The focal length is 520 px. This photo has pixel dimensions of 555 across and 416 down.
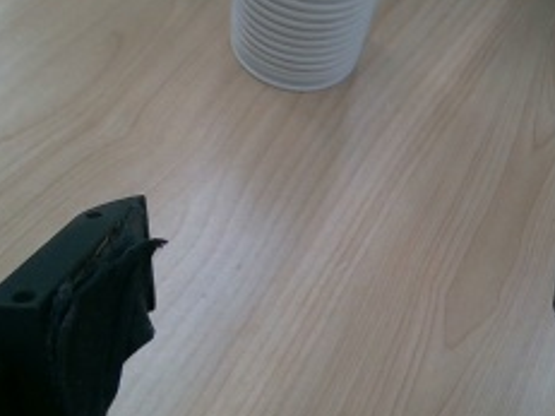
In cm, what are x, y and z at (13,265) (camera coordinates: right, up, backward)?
(-10.9, -2.4, -22.0)

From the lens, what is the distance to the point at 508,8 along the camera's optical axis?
329 millimetres

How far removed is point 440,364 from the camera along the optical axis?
215mm

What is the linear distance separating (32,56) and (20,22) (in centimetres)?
2.5

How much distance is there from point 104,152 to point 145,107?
3.2 cm

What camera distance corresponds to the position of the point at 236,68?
0.282 meters

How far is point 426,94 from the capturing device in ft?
0.943

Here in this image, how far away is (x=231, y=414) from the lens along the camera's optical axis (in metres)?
0.199

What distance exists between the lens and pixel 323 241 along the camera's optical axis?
23.7 centimetres

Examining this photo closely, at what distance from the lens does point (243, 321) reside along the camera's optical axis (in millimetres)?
217

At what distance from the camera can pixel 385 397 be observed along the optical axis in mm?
207

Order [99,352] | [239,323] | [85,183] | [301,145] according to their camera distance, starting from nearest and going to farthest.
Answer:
[99,352], [239,323], [85,183], [301,145]

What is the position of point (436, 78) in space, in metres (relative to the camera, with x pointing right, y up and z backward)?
(0.090, 0.074, -0.294)

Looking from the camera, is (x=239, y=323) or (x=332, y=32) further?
(x=332, y=32)

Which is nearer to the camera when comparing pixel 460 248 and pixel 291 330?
pixel 291 330

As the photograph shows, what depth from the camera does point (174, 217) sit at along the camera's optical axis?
0.236 metres

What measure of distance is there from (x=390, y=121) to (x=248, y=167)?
81mm

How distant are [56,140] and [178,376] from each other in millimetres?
126

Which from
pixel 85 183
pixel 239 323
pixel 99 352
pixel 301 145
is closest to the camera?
pixel 99 352

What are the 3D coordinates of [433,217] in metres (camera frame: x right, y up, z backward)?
(0.076, -0.005, -0.249)

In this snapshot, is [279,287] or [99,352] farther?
[279,287]

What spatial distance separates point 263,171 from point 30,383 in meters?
0.192

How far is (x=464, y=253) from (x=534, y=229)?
42mm
